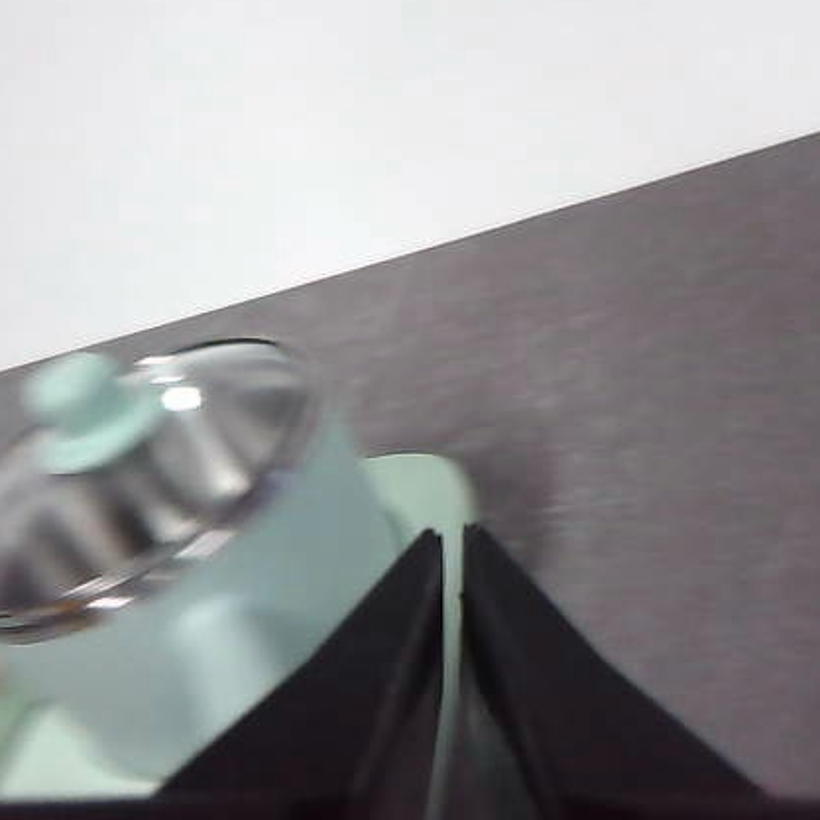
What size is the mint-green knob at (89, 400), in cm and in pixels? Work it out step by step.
Actual size ≈ 4.2 cm
Edge pixels: (74, 355), (110, 461)
Apparent size = √((110 − 74)² + (461 − 355)²) = 112 px
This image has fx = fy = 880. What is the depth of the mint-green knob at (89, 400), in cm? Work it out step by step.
Distance from the camera = focal length × actual size ÷ apparent size = 880 × 4.2 ÷ 112 = 33.0 cm
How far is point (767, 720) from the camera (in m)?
0.32
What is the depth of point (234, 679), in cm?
26.2
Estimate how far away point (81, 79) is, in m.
0.78
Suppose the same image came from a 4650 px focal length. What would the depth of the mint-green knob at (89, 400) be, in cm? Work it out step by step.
Distance from the camera = focal length × actual size ÷ apparent size = 4650 × 4.2 ÷ 112 = 174.4 cm
